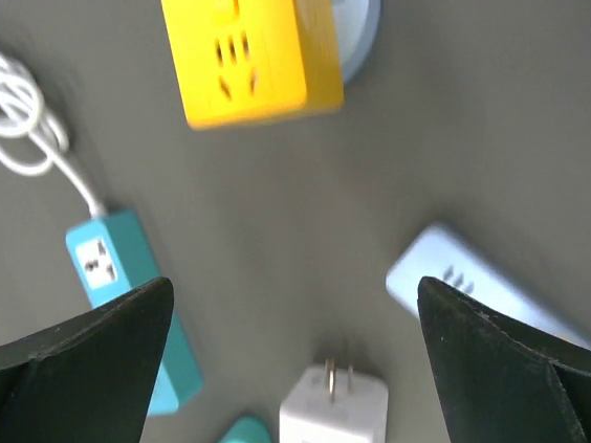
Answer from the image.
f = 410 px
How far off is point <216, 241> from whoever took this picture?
About 11.9in.
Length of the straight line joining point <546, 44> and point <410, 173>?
About 3.6in.
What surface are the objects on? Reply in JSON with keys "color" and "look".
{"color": "grey", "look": "plain and flat"}
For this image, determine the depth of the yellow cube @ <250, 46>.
About 6.6in.
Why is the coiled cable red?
The coiled cable is actually white, not red.
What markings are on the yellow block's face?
It has several dark, slot-like openings, like those of a power outlet.
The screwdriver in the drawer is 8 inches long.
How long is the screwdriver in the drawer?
The screwdriver in the drawer is 8 inches long.
